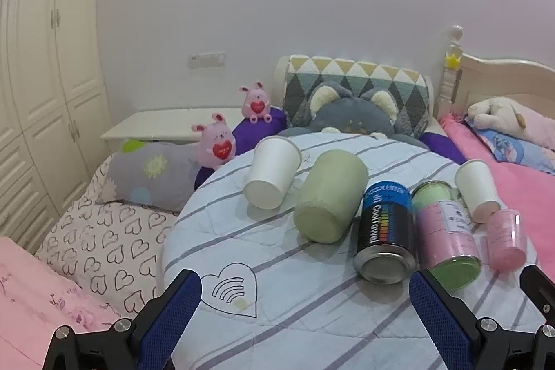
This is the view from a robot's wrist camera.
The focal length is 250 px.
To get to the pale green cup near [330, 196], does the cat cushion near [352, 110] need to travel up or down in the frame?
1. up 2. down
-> 2
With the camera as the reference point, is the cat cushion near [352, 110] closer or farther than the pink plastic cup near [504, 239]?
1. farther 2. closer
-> 1
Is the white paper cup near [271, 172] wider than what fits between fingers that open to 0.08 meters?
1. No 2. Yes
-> 1
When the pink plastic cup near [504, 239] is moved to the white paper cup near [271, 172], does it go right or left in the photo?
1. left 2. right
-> 1
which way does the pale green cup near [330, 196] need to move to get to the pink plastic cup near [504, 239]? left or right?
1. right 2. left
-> 1
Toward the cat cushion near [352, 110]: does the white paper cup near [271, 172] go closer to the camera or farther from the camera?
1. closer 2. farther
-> 2
